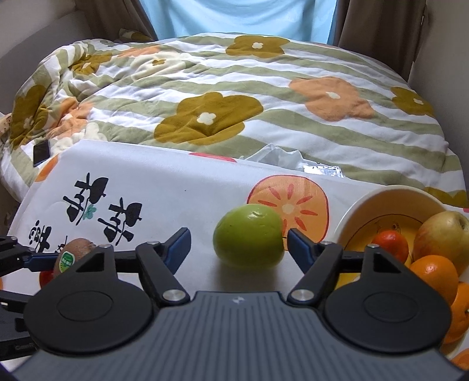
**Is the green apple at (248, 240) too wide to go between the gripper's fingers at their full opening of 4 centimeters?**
Yes.

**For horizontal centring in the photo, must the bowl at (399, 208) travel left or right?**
Left.

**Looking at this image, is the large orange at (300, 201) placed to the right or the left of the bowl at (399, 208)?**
Left.

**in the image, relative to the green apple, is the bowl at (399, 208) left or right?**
Right.

